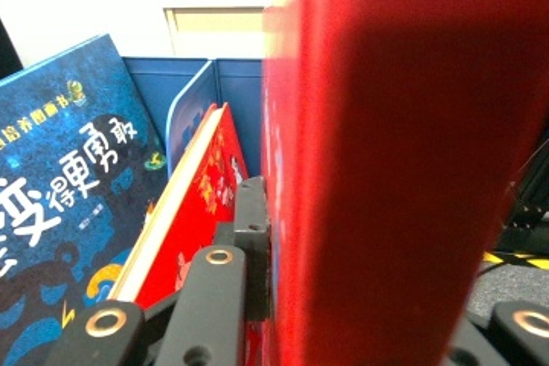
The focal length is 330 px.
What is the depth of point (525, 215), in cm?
113.7
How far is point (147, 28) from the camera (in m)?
1.342
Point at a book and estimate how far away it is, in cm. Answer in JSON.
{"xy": [49, 171], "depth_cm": 18.8}
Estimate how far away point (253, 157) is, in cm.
27.9
